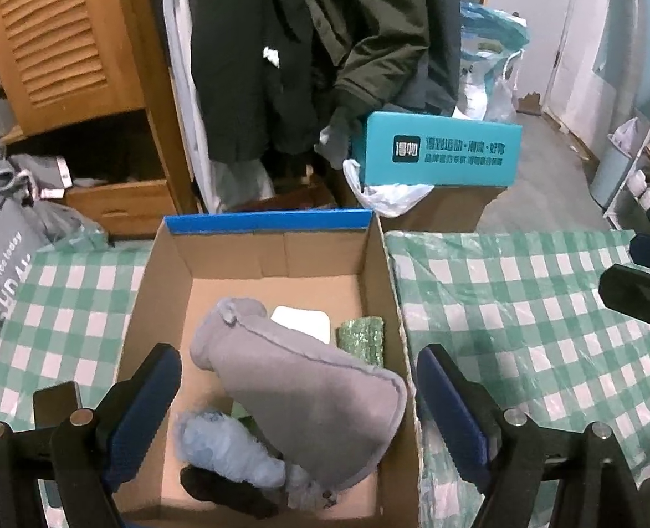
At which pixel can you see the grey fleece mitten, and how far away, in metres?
(305,401), 0.252 metres

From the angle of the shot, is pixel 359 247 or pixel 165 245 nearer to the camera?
pixel 165 245

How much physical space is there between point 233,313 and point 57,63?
67.6 cm

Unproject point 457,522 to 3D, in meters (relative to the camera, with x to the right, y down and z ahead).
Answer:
(0.133, 0.246, 0.236)

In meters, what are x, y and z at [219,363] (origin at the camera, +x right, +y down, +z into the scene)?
(-0.095, 0.092, 0.292)

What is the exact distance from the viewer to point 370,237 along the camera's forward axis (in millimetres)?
353

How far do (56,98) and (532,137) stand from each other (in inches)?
75.58

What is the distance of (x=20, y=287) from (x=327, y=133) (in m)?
0.652

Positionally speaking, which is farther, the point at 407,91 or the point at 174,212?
the point at 174,212

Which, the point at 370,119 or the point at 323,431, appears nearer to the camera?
the point at 323,431

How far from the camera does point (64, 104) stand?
0.529 metres

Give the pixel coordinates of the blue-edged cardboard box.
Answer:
(266, 223)

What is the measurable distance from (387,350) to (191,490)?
0.217m

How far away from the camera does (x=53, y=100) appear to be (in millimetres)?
512

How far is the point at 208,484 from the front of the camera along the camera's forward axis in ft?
0.775

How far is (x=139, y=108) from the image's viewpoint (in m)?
0.582

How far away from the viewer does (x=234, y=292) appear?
404 millimetres

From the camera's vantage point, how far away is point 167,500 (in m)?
0.249

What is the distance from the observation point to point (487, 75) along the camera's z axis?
53.9cm
